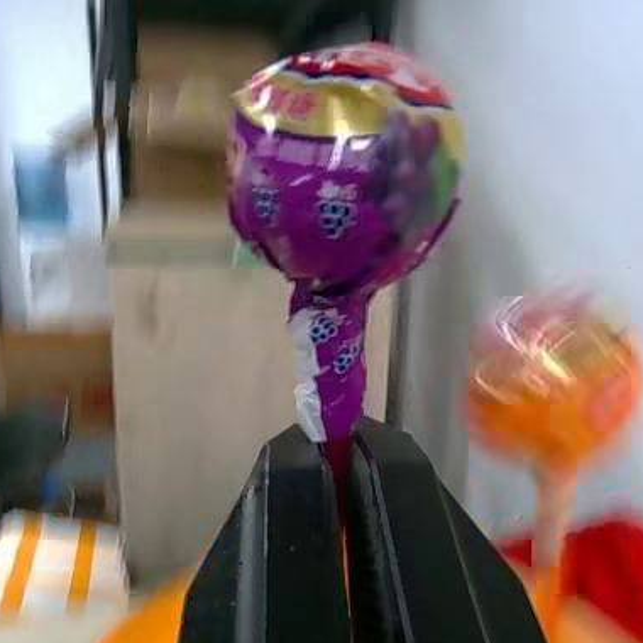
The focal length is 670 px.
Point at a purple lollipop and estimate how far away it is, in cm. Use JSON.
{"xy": [344, 158], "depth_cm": 7.9}
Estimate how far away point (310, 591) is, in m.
0.061
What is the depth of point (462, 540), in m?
0.068
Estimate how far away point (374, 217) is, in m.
0.080
